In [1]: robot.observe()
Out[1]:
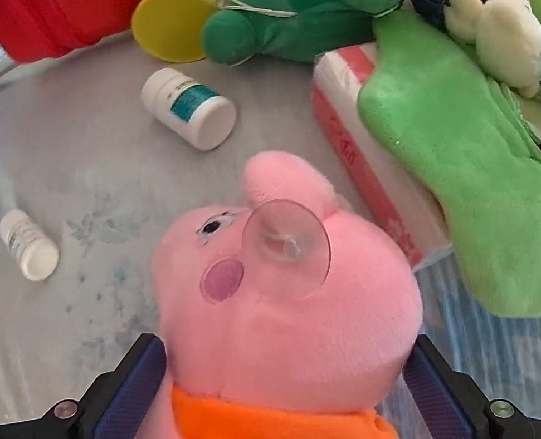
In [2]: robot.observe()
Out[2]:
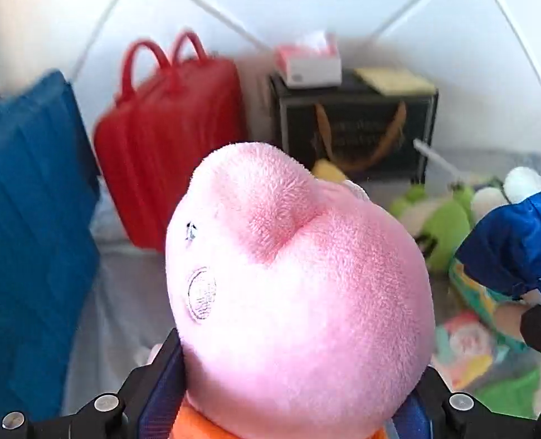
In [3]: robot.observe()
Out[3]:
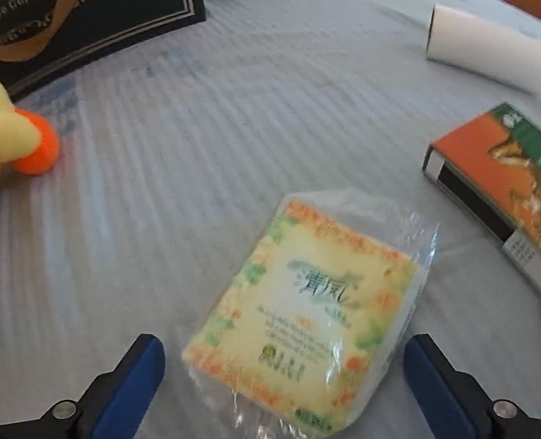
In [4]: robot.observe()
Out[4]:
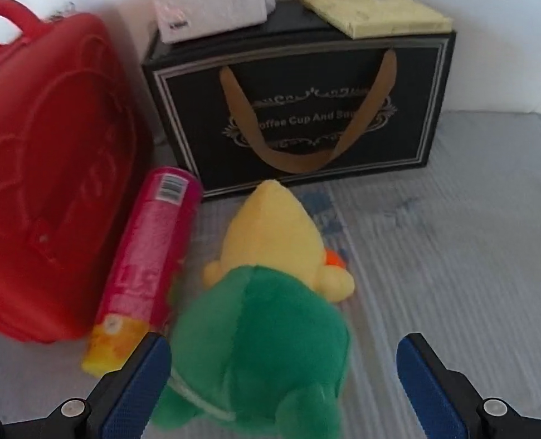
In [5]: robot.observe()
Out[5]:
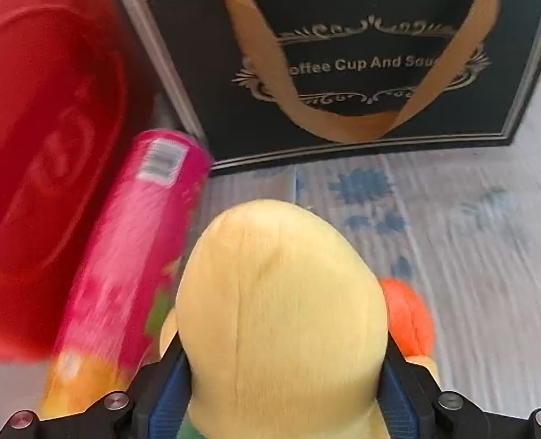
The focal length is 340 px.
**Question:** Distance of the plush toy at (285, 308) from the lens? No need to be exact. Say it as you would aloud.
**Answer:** ninety millimetres

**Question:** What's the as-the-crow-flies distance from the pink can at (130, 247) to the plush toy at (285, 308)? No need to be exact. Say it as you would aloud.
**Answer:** one hundred thirty-three millimetres

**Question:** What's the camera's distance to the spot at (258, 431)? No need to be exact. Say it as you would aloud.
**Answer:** ninety-two millimetres

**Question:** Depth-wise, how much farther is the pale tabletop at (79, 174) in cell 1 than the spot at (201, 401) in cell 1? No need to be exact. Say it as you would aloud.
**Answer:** one hundred eleven millimetres

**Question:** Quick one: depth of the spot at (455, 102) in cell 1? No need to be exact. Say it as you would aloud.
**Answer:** one hundred twenty-one millimetres

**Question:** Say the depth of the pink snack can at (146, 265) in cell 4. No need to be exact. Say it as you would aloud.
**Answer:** two hundred sixty-nine millimetres

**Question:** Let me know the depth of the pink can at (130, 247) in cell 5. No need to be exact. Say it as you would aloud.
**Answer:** one hundred ninety millimetres

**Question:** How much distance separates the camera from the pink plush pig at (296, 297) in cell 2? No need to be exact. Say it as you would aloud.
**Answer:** eighty-two millimetres

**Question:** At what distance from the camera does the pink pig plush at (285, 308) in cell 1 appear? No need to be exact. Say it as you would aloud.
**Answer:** ninety-nine millimetres

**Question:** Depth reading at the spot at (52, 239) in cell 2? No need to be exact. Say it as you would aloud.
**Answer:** three hundred six millimetres

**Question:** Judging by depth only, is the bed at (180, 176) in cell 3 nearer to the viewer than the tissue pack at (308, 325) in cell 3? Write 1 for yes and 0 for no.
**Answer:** 0

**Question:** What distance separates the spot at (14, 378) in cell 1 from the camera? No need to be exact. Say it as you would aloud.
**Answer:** one hundred fifty-seven millimetres

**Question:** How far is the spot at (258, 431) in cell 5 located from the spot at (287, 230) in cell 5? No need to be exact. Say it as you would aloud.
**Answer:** sixty-three millimetres

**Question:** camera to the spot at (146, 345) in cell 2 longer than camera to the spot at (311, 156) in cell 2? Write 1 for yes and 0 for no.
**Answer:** 0

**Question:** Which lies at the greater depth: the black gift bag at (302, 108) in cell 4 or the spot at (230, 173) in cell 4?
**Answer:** the spot at (230, 173) in cell 4

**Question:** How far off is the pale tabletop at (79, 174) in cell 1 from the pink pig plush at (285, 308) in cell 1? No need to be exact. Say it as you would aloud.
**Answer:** one hundred eighty-one millimetres

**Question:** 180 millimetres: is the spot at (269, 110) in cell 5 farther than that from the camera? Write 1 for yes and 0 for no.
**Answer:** 1

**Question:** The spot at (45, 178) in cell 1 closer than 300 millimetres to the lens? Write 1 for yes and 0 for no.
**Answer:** 1

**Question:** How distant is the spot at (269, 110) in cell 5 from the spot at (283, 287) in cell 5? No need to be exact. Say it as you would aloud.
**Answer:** one hundred eighty-four millimetres

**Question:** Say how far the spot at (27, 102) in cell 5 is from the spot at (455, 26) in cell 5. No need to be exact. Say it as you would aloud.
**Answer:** two hundred eighty millimetres

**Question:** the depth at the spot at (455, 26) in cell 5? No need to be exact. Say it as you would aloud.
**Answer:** one hundred seventy-three millimetres

